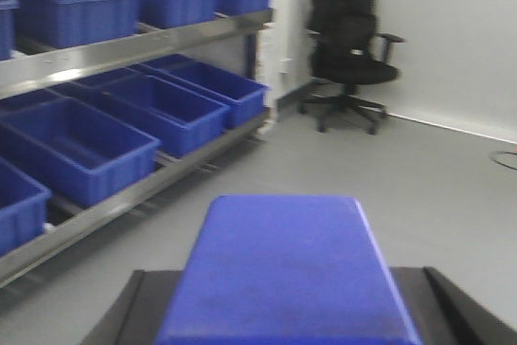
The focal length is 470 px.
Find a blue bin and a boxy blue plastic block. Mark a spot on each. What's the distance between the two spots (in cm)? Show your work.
Blue bin: pixel (82, 153), depth ≈ 187.8 cm
Boxy blue plastic block: pixel (287, 321), depth ≈ 7.7 cm
Difference in the image plane ≈ 79.9 cm
Depth difference = 187.8 - 7.7 = 180.1 cm
Straight-line distance = √(difference in the image plane² + depth difference²) = √(79.9² + 180.1²) = 197.0 cm
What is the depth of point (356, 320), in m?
0.08
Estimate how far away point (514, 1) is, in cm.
276.0
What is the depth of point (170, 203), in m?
2.08
